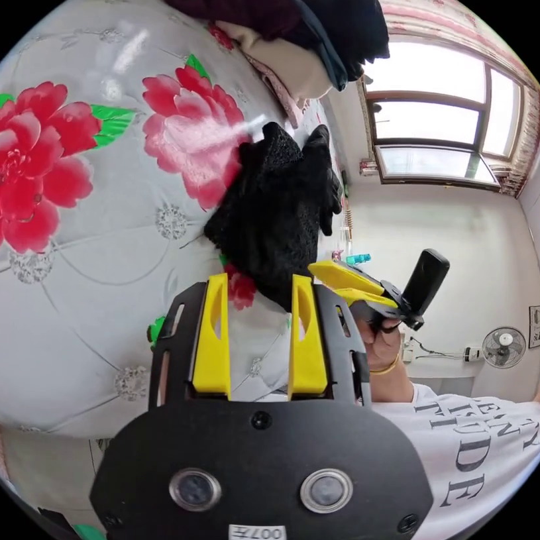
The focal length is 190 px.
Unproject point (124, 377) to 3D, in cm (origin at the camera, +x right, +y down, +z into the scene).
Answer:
(-14.5, 10.6, 13.2)

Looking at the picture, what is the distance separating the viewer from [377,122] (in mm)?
1888

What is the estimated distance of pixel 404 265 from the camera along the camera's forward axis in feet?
6.717

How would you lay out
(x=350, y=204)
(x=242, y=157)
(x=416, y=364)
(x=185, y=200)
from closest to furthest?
1. (x=185, y=200)
2. (x=242, y=157)
3. (x=416, y=364)
4. (x=350, y=204)

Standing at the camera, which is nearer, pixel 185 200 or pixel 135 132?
pixel 135 132

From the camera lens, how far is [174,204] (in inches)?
7.93

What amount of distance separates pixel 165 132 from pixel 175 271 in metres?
0.178

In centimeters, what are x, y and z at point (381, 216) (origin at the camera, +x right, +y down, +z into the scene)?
(162.2, -77.8, 237.7)

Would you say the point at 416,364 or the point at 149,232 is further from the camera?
the point at 416,364

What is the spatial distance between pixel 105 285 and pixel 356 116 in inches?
107.32

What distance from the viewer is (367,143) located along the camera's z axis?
1983 millimetres

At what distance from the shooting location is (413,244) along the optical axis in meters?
2.052

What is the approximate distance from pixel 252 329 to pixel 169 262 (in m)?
0.206

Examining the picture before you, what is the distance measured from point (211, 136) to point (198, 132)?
0.094 feet

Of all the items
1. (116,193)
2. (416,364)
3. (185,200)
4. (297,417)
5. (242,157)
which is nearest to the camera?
(297,417)

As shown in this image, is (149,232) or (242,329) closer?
(149,232)

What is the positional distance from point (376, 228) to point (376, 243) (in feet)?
0.747

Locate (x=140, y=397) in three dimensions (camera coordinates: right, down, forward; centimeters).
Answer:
(-13.9, 13.7, 14.1)

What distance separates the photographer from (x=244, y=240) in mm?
284

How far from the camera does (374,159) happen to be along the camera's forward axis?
2.148 m

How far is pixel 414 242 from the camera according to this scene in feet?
6.733

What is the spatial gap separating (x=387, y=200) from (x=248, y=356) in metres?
2.989

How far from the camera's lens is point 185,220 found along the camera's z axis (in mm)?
217
